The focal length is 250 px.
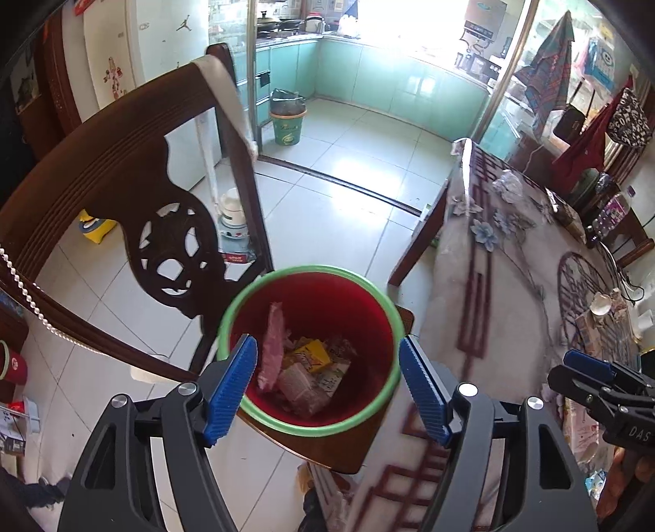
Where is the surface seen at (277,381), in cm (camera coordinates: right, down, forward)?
(-8.3, 19.3, 38.6)

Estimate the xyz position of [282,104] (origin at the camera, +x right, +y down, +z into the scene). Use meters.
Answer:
(-0.302, -1.084, 1.417)

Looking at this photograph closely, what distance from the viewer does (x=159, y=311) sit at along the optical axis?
0.949 m

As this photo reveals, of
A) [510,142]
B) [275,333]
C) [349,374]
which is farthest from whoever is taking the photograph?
[510,142]

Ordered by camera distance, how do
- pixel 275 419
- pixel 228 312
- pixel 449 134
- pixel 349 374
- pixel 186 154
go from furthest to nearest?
pixel 449 134
pixel 186 154
pixel 349 374
pixel 228 312
pixel 275 419

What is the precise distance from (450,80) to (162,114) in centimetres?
248.5

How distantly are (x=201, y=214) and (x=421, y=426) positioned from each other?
409mm

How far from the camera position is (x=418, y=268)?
1223mm

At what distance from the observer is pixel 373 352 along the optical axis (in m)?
0.407

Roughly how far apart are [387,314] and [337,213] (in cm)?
108.3

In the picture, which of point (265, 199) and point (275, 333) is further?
point (265, 199)

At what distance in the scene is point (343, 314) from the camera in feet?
1.415

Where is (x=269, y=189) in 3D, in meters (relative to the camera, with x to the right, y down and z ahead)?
(-0.343, -0.456, 1.421)

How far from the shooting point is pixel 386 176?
161.3 cm

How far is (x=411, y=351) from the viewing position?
9.5 cm

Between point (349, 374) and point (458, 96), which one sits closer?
point (349, 374)

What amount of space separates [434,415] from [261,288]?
321mm

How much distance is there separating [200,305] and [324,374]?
0.268m

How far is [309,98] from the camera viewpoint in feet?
7.486

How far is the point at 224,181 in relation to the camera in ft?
4.683

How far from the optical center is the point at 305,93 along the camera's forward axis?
217.1cm

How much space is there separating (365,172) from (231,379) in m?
1.691
